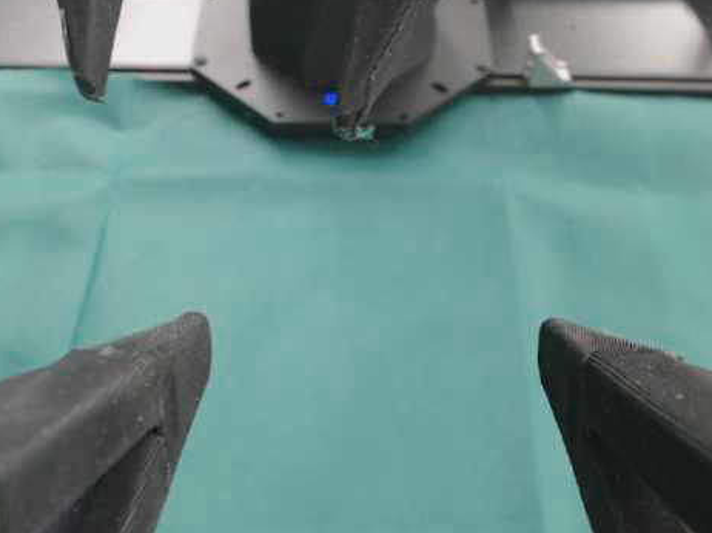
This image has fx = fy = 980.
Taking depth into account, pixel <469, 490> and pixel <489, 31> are 15 inches apart.
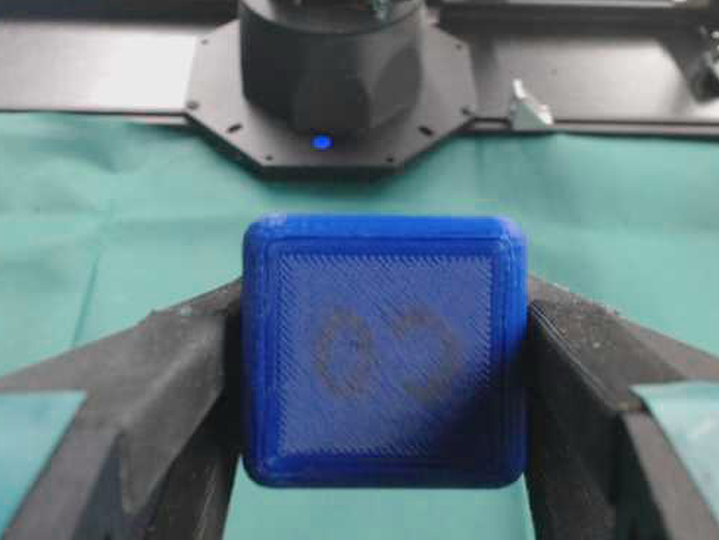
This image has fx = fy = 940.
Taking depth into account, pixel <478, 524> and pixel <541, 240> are 8 inches apart.
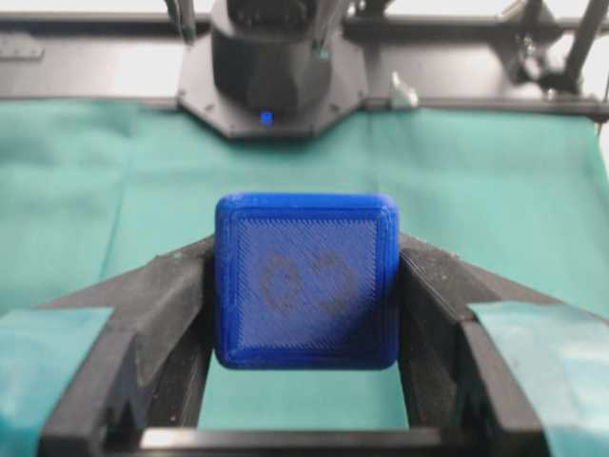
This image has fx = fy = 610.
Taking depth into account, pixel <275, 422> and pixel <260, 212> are 13 inches apart.
